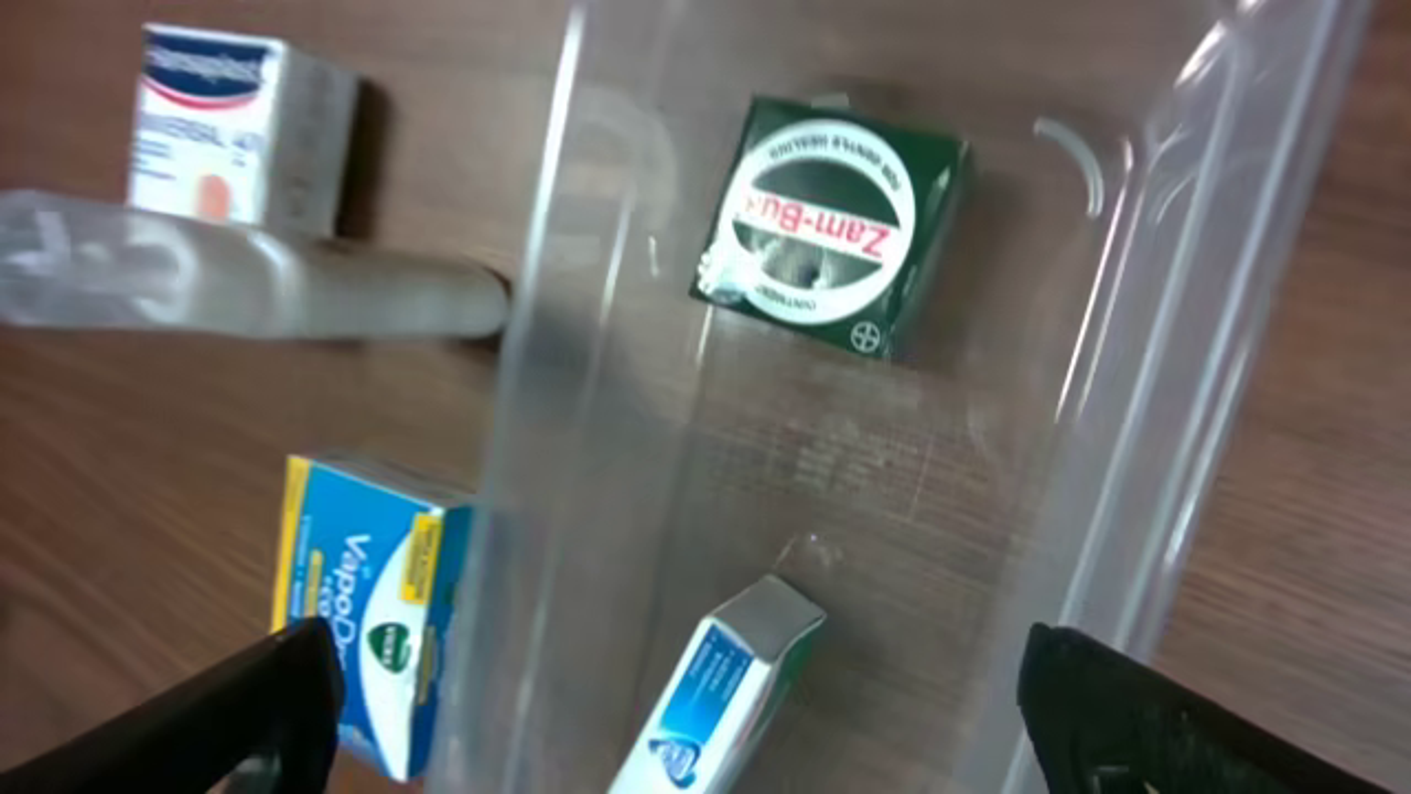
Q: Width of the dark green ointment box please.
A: 6.3 cm
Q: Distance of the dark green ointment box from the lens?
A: 19.6 cm
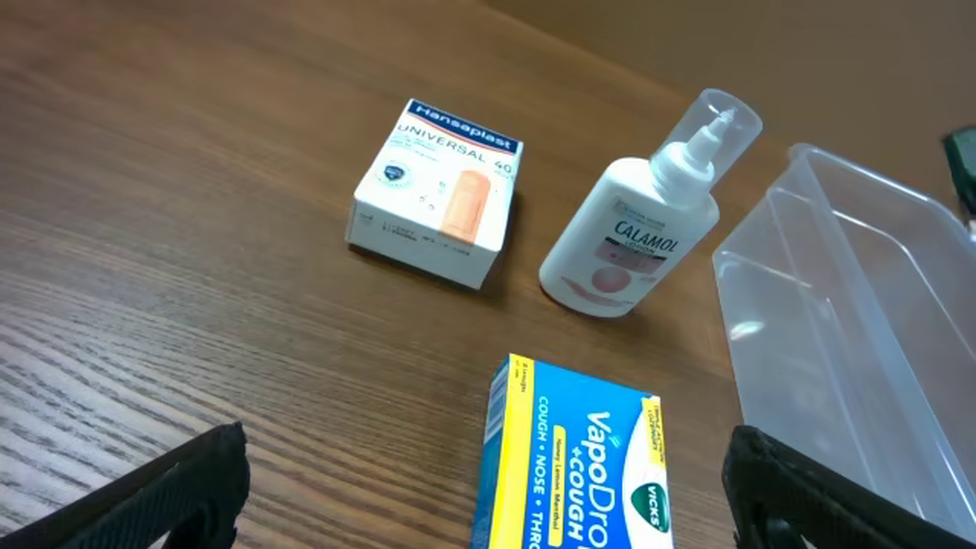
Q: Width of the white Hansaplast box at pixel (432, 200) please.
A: 7.9 cm
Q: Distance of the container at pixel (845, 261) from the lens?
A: 24.8 cm
